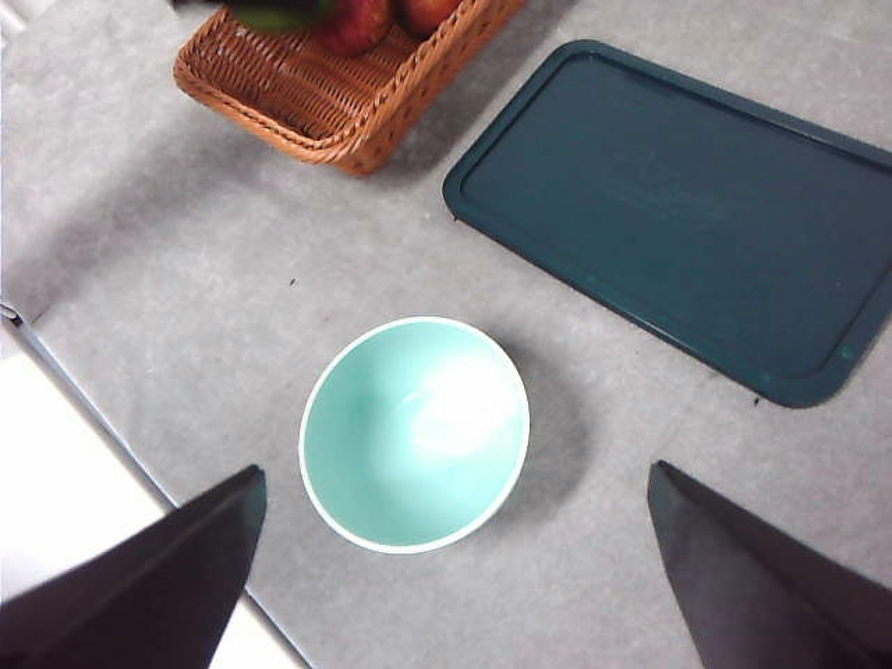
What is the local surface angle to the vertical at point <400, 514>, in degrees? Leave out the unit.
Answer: 32
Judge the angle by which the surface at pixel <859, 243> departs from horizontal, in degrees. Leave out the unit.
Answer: 1
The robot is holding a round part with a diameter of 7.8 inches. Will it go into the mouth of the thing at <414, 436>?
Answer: No.
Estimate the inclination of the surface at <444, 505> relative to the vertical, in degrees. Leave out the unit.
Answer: 41
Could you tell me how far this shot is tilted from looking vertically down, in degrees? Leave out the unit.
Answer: 28
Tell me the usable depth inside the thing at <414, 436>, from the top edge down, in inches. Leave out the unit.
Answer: 2.3
